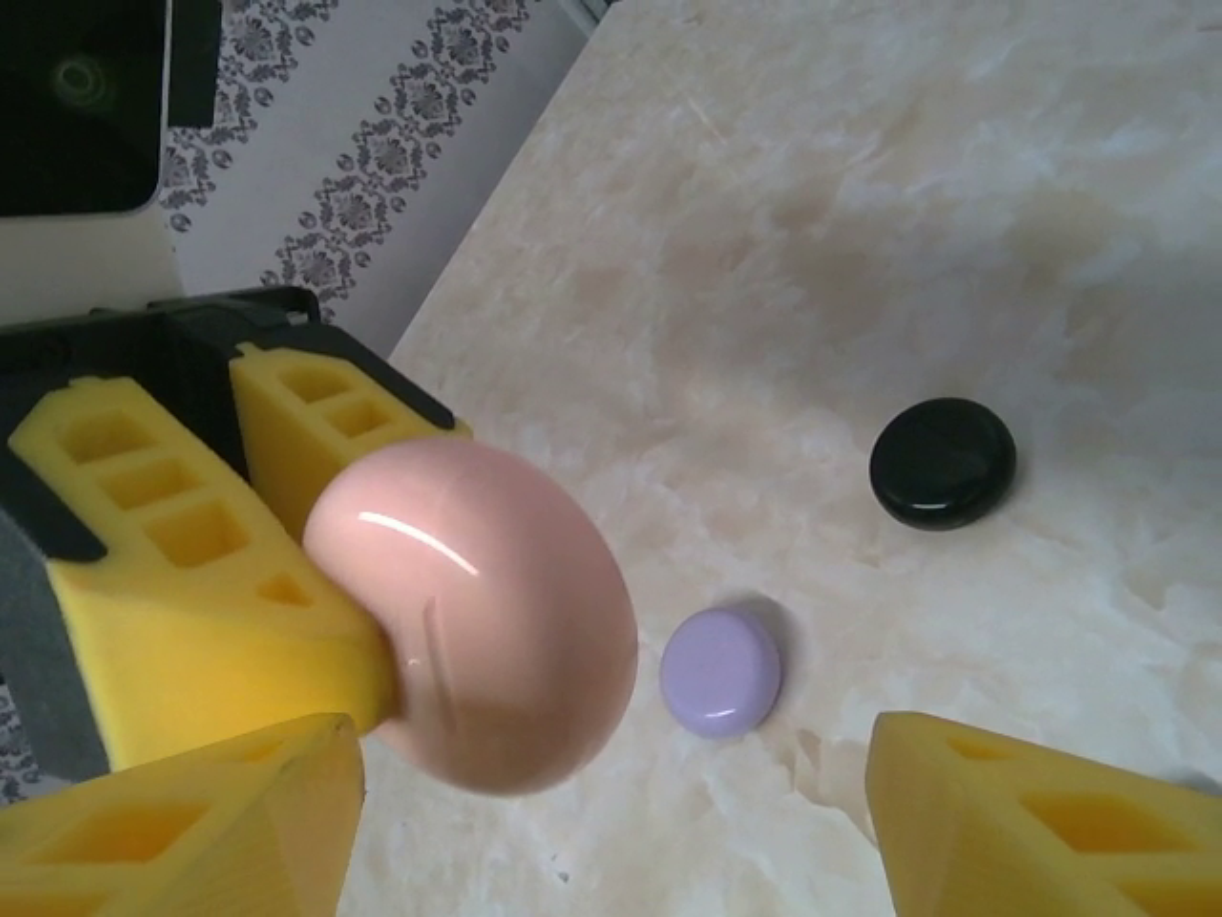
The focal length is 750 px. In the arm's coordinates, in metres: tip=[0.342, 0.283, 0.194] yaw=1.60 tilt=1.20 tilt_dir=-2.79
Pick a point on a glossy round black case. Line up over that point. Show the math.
Glossy round black case: at (944, 463)
Where the gripper would land: (616, 750)
Error right in the picture: about 0.018 m
Error up in the picture: about 0.125 m
Picture right, in the arm's axes = (cos(yaw), sin(yaw)) = (cos(1.60), sin(1.60)) = (-0.029, 1.000)
Picture up, in the arm's axes = (-sin(yaw), cos(yaw)) = (-1.000, -0.029)
Move = error right * picture right + error up * picture up = 0.018 * (-0.029, 1.000) + 0.125 * (-1.000, -0.029) = (-0.126, 0.014) m
New position = tip + move = (0.342, 0.283) + (-0.126, 0.014) = (0.216, 0.297) m
Distance to move = sqrt((-0.126)^2 + 0.014^2) = 0.127 m
Lined up before the move (within 0.02 m)? 0.127 >= 0.02, so no
